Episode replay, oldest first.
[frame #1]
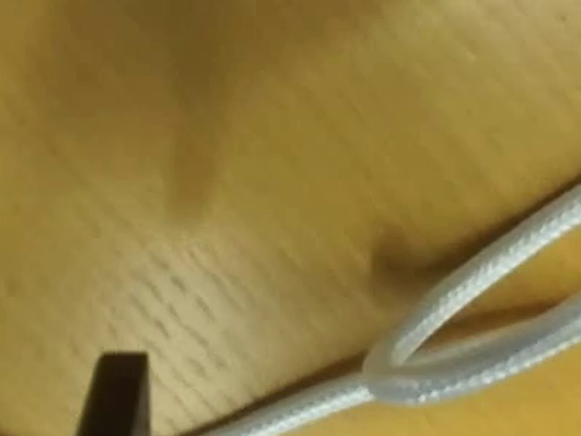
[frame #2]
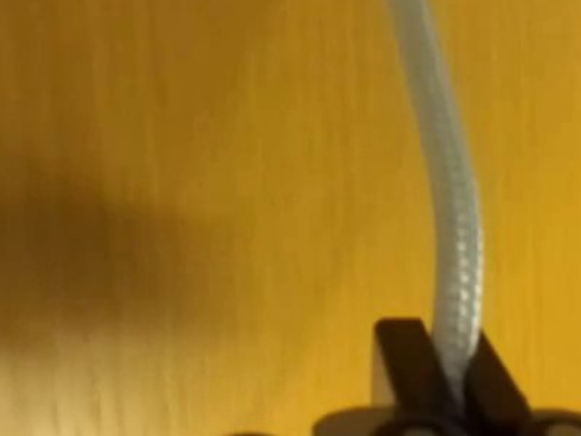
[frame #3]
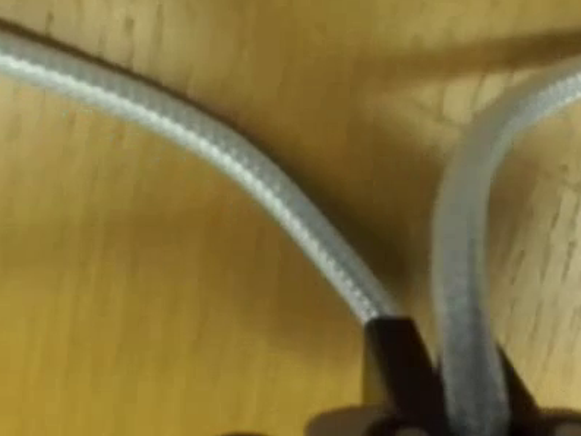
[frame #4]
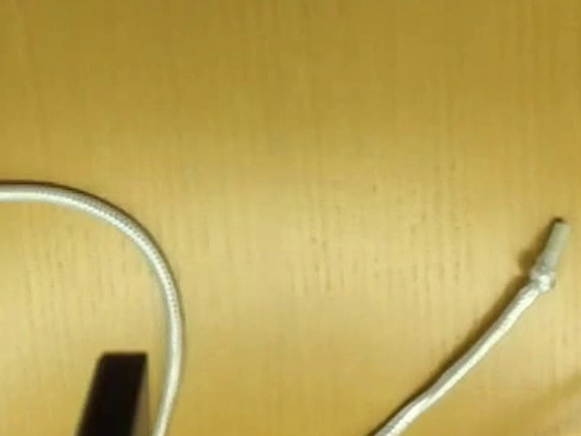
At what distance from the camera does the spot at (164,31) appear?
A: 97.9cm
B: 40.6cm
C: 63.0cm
B
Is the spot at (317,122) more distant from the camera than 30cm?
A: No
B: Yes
B
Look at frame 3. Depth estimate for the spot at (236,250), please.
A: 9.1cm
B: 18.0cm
B
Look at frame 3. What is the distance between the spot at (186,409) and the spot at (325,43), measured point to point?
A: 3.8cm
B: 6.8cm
B
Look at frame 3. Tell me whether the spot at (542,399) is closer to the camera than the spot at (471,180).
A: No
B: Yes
A
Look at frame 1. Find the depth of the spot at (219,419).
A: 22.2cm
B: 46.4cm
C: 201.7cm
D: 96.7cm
A
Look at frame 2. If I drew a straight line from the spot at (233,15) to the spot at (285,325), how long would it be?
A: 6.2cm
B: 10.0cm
A
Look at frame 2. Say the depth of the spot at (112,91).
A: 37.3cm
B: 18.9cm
B
